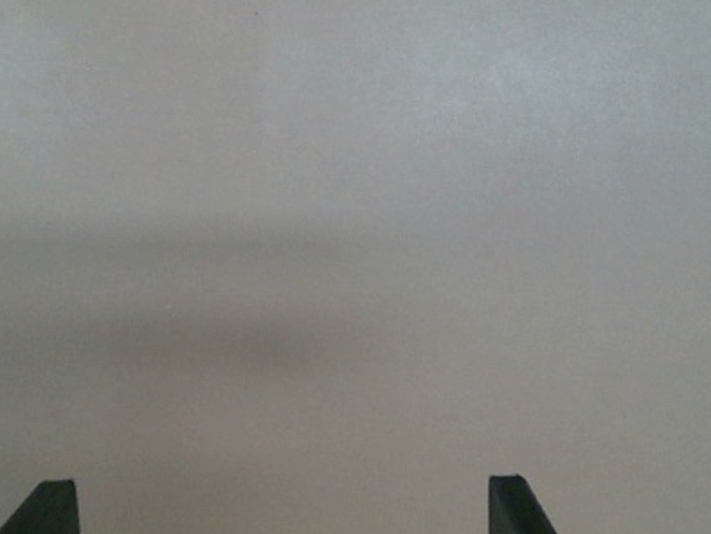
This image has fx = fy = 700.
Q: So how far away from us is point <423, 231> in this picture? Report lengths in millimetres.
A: 620 mm
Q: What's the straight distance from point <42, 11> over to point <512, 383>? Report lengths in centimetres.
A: 53.8 cm
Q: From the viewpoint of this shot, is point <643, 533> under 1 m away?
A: Yep
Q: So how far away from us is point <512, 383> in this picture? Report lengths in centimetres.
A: 64.1 cm
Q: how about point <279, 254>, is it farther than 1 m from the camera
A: Nope
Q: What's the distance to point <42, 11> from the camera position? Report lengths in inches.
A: 23.5 in
